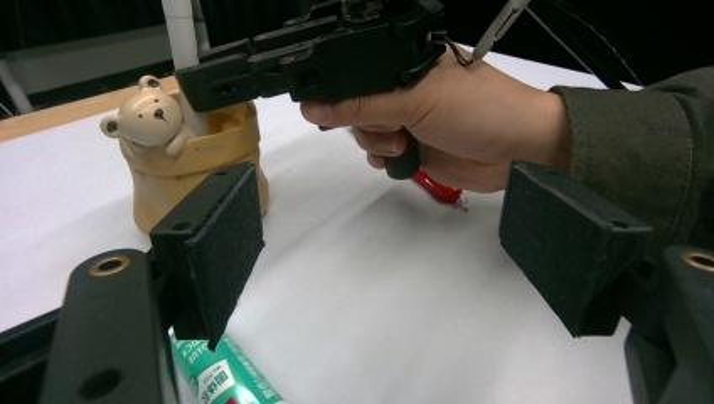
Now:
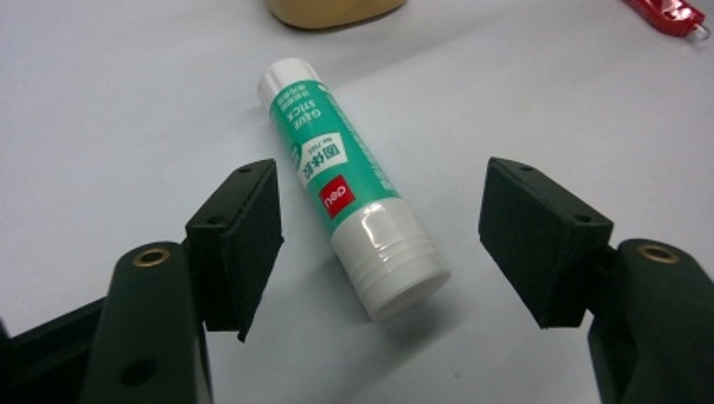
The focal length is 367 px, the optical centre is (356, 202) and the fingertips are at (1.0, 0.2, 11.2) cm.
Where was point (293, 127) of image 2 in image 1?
[188, 362]
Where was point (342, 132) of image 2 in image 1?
[228, 357]
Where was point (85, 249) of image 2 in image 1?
out of view
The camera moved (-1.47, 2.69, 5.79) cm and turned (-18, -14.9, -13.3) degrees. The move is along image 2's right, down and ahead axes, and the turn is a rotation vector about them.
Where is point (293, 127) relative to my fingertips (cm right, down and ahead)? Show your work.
Match in image 1: (188, 362)
Lens distortion: small
Corrected for the turn = (188, 362) rotated by (18, 14.9, 13.3) degrees = (285, 205)
Parallax in y = 205 - 127 = 78 px
Pixels from centre = 205 - 202 = 3 px
Depth = (focal length * move down - pixels from centre * move ahead) / parallax = (367 * 2.69 - 3 * 5.79) / 78 = (987.23 - 17.37) / 78 = 969.86 / 78 = 12.4 cm
Right of the camera = (x - centre x) * depth / focal length = (293 - 356) * 12.4 / 367 = -2.1 cm
Down from the camera = (y - centre y) * depth / focal length = (127 - 202) * 12.4 / 367 = -2.5 cm
Offset = (right, down, depth) - fingertips = (-2.1, -2.5, 12.4) - (1.0, 0.2, 11.2) = (-3.1, -2.7, 1.2) cm
Between the fingers? no
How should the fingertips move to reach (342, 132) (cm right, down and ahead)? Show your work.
Match in image 1: (228, 357)
Lens distortion: small
Corrected for the turn = (228, 357) rotated by (18, 14.9, 13.3) degrees = (317, 210)
Parallax in y = 210 - 132 = 78 px
Pixels from centre = 210 - 202 = 8 px
Depth = (focal length * move down - pixels from centre * move ahead) / parallax = (367 * 2.69 - 8 * 5.79) / 78 = (987.23 - 46.32) / 78 = 940.91 / 78 = 12.1 cm
Right of the camera = (x - centre x) * depth / focal length = (342 - 356) * 12.1 / 367 = -0.5 cm
Down from the camera = (y - centre y) * depth / focal length = (132 - 202) * 12.1 / 367 = -2.3 cm
Offset = (right, down, depth) - fingertips = (-0.5, -2.3, 12.1) - (1.0, 0.2, 11.2) = (-1.5, -2.5, 0.9) cm
Between the fingers? no
